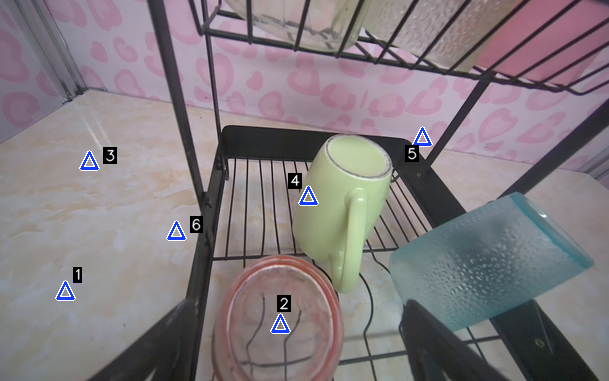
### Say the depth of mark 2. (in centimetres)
10.7 centimetres

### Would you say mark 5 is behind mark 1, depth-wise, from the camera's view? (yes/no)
Yes

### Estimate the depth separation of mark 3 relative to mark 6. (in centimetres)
4.9 centimetres

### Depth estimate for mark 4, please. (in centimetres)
19.2 centimetres

